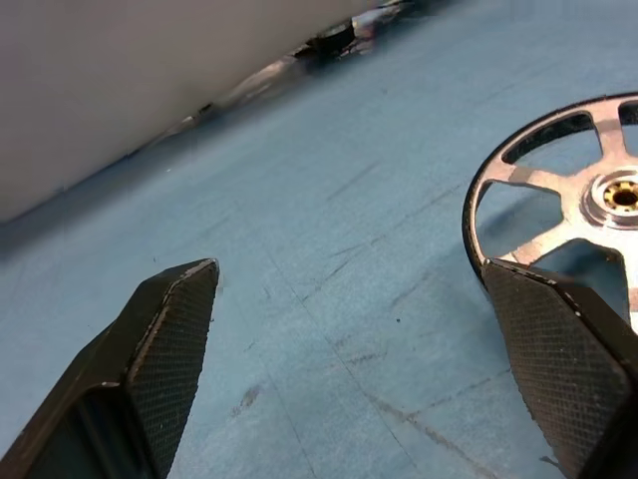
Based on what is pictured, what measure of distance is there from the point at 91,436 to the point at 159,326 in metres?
0.019

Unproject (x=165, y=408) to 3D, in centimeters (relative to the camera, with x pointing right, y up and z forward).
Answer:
(-2.8, -3.0, 7.0)

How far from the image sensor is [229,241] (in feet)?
0.707

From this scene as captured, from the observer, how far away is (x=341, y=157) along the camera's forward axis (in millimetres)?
246

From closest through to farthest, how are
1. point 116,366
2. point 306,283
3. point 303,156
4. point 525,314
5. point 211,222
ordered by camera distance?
point 116,366, point 525,314, point 306,283, point 211,222, point 303,156

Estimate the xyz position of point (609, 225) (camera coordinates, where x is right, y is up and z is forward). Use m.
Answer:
(0.079, 0.005, 0.105)

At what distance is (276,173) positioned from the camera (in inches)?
10.30

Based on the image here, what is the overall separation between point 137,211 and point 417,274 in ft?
0.774

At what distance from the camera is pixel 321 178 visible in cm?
23.5

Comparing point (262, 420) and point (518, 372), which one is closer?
point (518, 372)

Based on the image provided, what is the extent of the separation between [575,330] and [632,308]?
42 mm

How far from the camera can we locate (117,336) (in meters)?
0.066

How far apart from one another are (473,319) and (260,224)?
12.9 centimetres

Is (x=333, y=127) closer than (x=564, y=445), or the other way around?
(x=564, y=445)

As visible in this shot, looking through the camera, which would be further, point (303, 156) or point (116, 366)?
point (303, 156)

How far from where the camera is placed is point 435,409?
0.109 meters

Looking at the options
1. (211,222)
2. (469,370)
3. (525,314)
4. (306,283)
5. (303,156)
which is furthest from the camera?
(303,156)

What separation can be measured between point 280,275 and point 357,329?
2.04 inches

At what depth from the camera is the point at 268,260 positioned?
0.190 m

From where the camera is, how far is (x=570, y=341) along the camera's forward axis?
0.069m

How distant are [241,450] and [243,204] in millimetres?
154

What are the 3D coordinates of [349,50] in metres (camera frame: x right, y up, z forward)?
(0.034, 0.217, 0.435)

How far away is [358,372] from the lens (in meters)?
0.127
